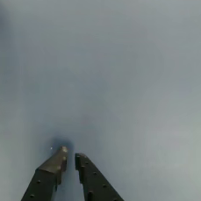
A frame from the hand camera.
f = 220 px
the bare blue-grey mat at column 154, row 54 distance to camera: 16.5 centimetres
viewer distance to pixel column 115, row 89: 15.9 centimetres
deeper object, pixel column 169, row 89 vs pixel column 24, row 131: Pixel column 169, row 89
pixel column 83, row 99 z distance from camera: 15.4 centimetres
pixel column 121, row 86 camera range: 15.9 centimetres
